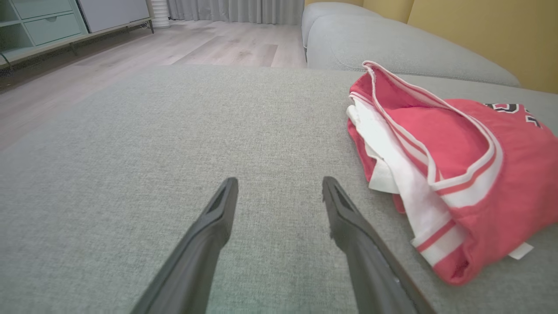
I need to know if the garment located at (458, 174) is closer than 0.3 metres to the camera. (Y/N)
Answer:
Y
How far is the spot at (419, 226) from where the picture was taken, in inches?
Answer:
~5.2 inches
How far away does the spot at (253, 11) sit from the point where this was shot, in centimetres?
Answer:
~307.5 centimetres
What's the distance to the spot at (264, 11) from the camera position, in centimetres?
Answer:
~306.1 centimetres
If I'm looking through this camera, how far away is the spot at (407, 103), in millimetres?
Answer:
~212 millimetres
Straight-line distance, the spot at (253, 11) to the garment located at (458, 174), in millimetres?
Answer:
~3758 millimetres
